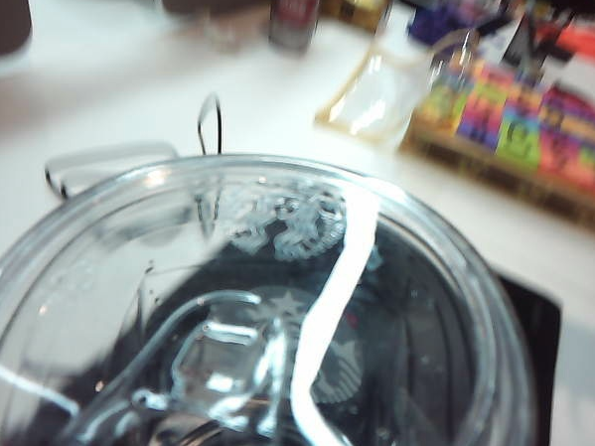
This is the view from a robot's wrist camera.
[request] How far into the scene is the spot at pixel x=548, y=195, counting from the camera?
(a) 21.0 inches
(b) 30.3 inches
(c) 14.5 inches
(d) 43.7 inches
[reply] (a)
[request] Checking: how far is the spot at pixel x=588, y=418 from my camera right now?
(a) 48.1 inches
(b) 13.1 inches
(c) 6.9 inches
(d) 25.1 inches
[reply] (b)
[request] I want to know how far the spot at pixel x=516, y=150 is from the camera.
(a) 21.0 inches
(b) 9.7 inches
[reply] (a)
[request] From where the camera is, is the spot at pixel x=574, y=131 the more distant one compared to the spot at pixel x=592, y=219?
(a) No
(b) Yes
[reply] (b)
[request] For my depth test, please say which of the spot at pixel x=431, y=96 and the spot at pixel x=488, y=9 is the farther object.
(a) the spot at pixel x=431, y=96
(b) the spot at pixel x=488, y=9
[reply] (b)
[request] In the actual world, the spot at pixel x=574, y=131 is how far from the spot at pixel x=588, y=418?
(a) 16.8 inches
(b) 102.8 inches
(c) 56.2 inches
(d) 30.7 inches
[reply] (a)
